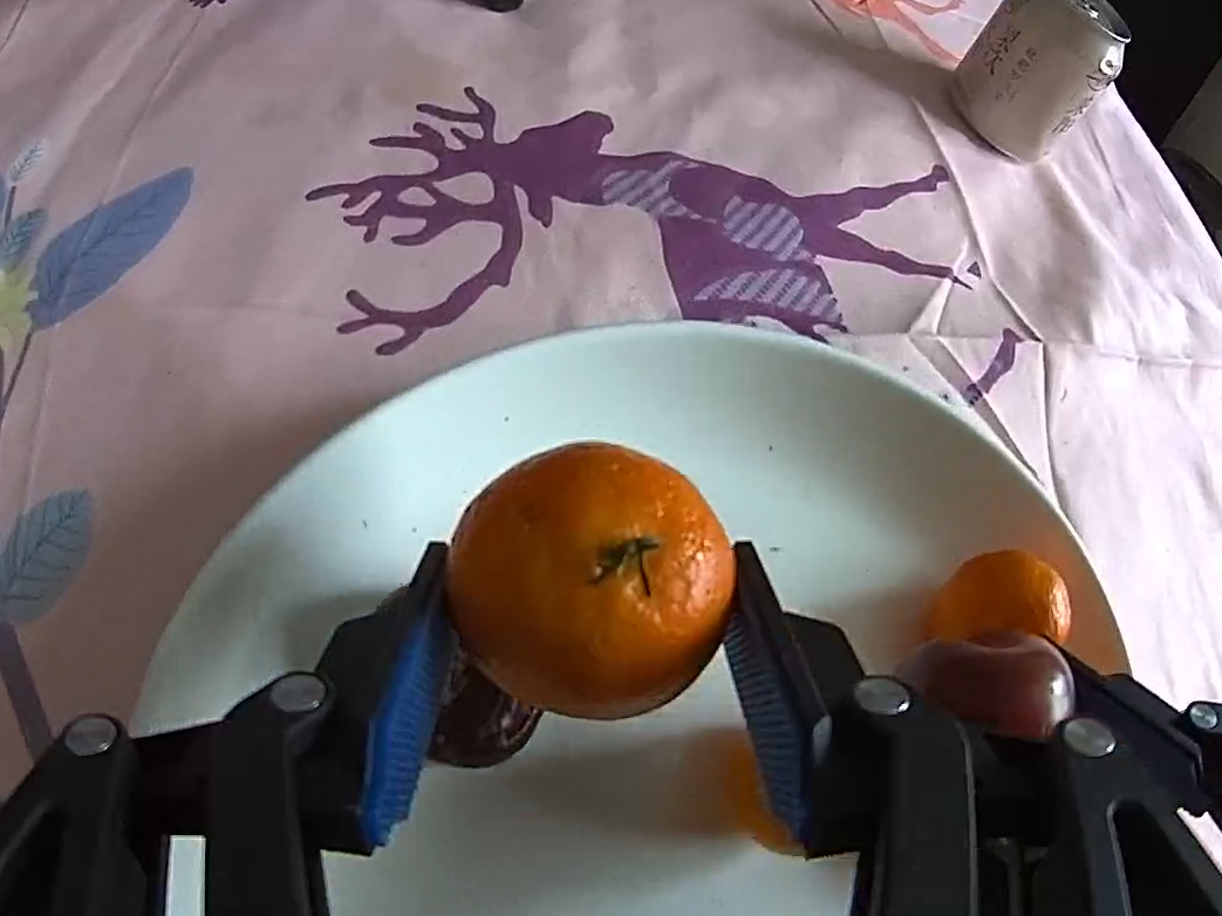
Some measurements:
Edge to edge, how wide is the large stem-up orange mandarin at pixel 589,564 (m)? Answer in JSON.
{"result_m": 0.041}
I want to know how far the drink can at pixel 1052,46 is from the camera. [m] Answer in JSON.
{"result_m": 0.245}
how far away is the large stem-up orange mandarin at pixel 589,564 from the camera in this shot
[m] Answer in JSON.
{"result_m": 0.094}
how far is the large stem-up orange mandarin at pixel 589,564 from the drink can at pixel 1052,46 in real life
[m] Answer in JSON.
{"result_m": 0.306}
